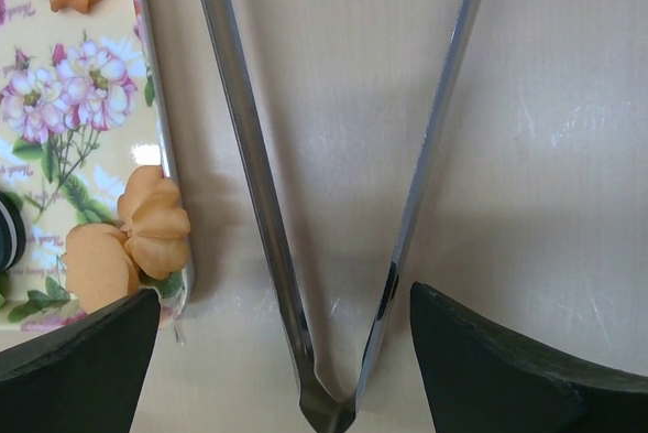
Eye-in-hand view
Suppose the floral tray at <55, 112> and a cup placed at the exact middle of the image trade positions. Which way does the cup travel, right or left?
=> Left.
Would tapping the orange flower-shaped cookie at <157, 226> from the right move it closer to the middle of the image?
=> No.
